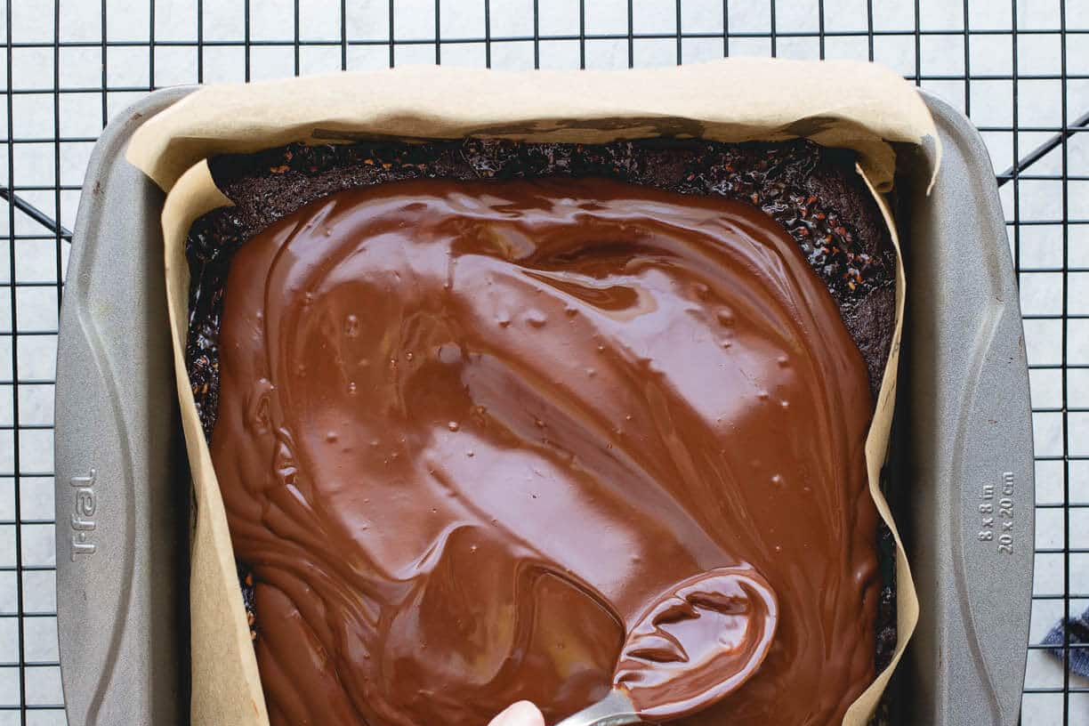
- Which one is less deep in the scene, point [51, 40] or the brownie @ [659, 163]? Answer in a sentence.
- Of the brownie @ [659, 163] and point [51, 40], the one nearer the lens is the brownie @ [659, 163].
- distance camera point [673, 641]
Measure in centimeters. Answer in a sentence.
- The photo places point [673, 641] at a depth of 50.9 cm.
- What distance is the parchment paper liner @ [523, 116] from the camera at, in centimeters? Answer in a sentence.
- The parchment paper liner @ [523, 116] sits 49.6 cm from the camera.
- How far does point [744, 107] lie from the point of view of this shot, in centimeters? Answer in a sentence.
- The camera is separated from point [744, 107] by 50.1 cm.
